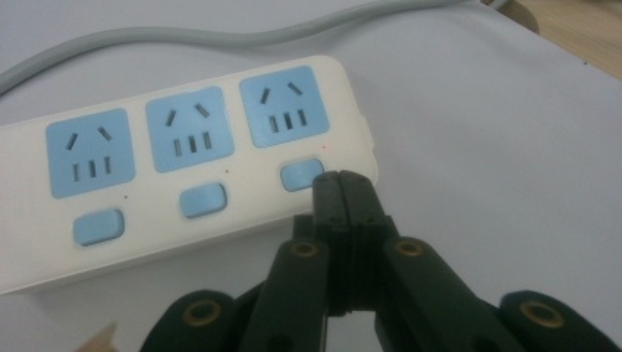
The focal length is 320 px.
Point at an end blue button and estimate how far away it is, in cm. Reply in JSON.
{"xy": [299, 175], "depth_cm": 13.4}
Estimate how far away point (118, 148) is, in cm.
13.4
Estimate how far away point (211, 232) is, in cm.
12.7
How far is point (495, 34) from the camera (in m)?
0.192
